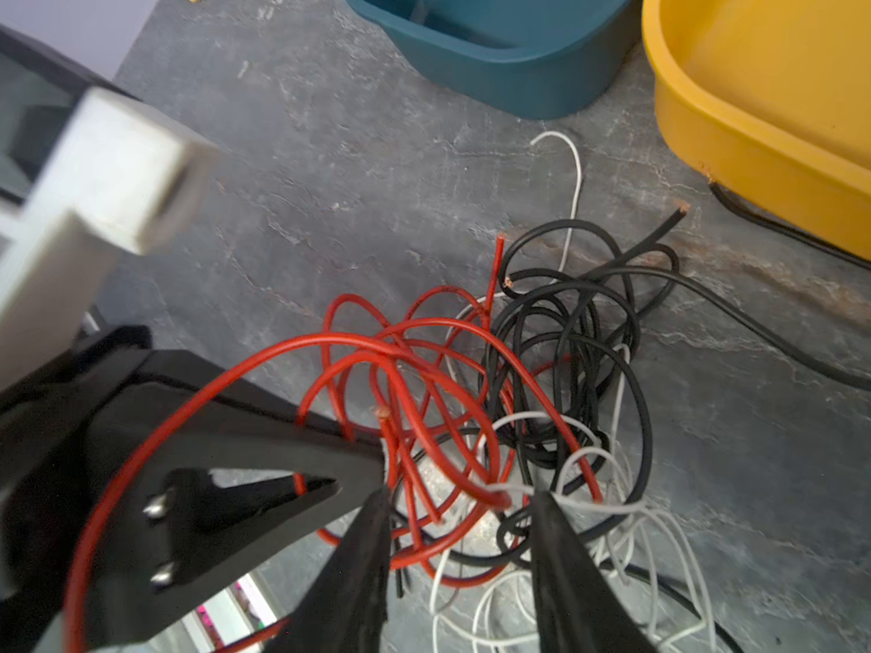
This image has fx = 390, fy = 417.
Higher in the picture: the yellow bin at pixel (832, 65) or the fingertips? the yellow bin at pixel (832, 65)
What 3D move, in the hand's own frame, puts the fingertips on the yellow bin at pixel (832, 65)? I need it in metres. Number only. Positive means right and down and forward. [0.167, -0.092, 0.133]
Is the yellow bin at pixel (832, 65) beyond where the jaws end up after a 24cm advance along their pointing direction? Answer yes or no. no
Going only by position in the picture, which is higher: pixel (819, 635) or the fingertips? the fingertips
